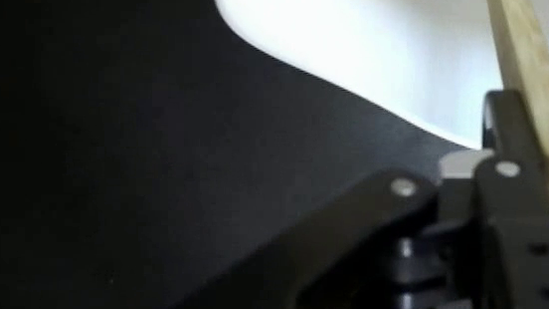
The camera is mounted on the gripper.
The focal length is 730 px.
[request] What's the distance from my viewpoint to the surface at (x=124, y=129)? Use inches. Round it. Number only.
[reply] 20
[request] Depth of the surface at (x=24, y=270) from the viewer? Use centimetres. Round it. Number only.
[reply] 56
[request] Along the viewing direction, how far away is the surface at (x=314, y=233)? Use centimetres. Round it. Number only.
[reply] 11
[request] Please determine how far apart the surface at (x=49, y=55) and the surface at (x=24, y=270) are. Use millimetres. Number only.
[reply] 162
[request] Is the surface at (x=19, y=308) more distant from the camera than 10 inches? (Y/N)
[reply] Y
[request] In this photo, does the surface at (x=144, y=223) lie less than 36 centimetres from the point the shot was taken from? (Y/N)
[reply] N
